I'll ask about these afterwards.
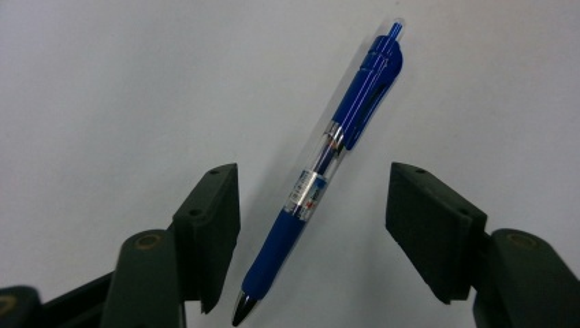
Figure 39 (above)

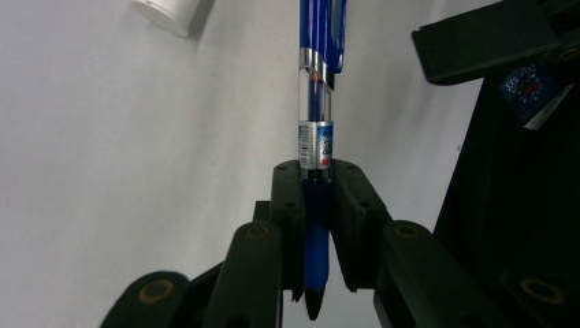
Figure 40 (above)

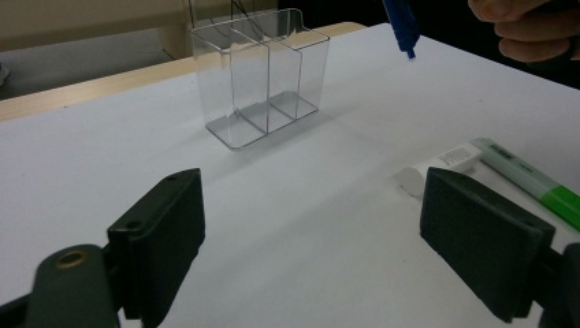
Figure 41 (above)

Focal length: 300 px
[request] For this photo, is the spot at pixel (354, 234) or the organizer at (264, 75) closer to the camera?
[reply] The spot at pixel (354, 234).
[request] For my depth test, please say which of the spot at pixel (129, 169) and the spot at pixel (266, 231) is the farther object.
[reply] The spot at pixel (129, 169).
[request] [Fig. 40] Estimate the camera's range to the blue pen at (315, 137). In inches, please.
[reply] 3.2 inches.
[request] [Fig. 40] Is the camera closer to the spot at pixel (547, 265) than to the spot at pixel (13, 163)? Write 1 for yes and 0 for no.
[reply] 0
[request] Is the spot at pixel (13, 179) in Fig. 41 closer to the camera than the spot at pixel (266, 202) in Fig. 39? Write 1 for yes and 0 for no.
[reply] 0
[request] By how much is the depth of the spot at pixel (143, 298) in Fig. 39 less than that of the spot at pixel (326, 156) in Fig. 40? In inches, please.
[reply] 1.4 inches.
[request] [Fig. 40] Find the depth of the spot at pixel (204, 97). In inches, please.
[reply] 6.2 inches.
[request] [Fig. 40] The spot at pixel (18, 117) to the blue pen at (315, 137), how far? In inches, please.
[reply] 6.2 inches.
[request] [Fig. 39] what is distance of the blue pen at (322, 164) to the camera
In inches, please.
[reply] 4.9 inches.
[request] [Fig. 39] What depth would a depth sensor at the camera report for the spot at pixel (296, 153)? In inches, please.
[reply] 5.3 inches.
